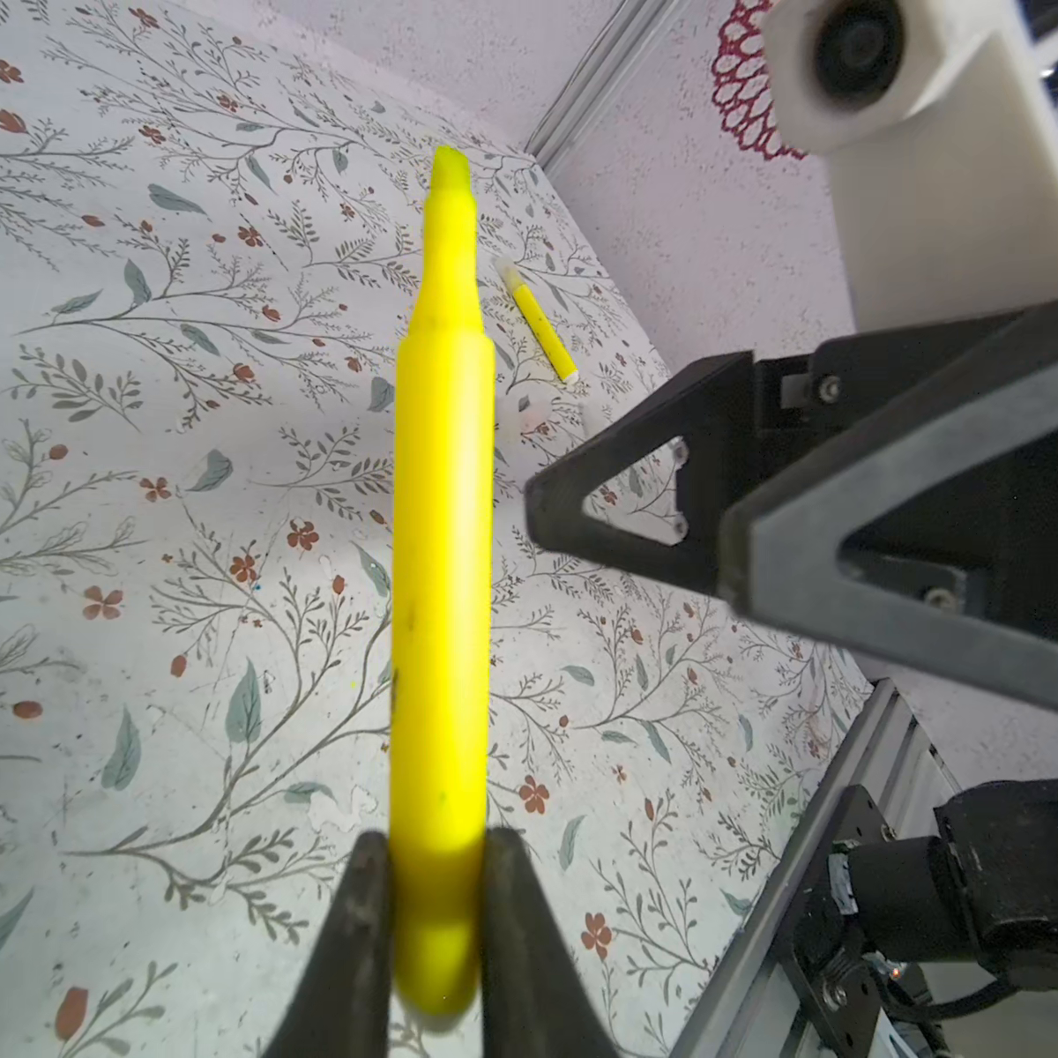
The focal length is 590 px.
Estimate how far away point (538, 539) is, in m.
0.146
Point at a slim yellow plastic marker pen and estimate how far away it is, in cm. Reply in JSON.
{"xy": [443, 409], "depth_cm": 8.4}
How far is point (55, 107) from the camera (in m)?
0.335
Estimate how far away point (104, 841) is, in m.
0.194
